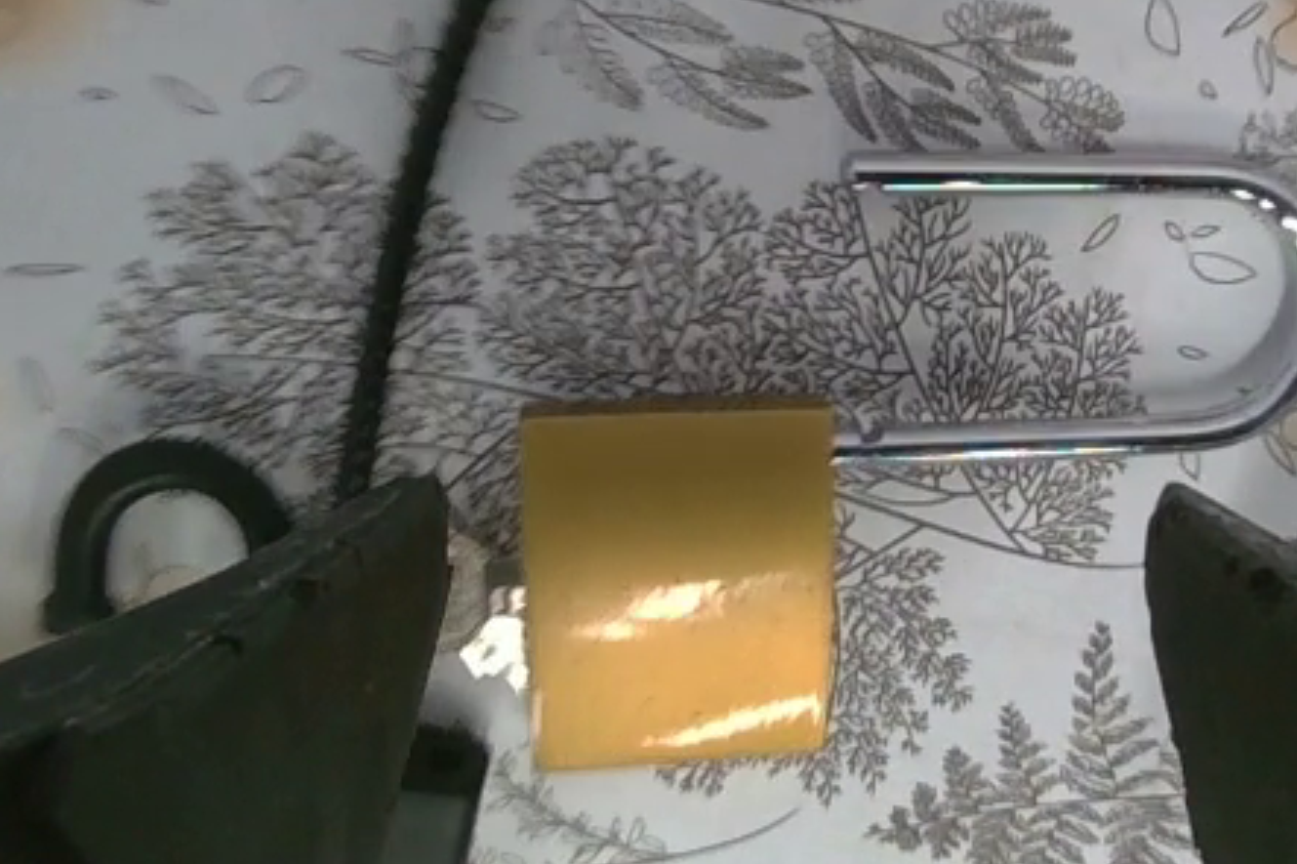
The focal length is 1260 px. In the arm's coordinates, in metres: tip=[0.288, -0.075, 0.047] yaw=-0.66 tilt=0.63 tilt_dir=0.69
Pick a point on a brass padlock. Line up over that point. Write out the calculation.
Brass padlock: pixel (674, 484)
Going straight down, the gripper lands at: (755, 426)
Offset right in the picture ~ -0.012 m
Offset up in the picture ~ -0.008 m
Picture right, in the arm's axes = (cos(yaw), sin(yaw)) = (cos(-0.66), sin(-0.66)) = (0.790, -0.613)
Picture up, in the arm's axes = (-sin(yaw), cos(yaw)) = (0.613, 0.790)
Move = offset right * picture right + offset up * picture up = -0.012 * (0.790, -0.613) + (-0.008) * (0.613, 0.790) = (-0.014, 0.001) m
Target = tip + move = (0.288, -0.075) + (-0.014, 0.001) = (0.274, -0.074) m
Length of the move = sqrt((-0.014)**2 + 0.001**2) = 0.014 m
Lined up already (within 0.02 m)? 0.014 < 0.02, so yes
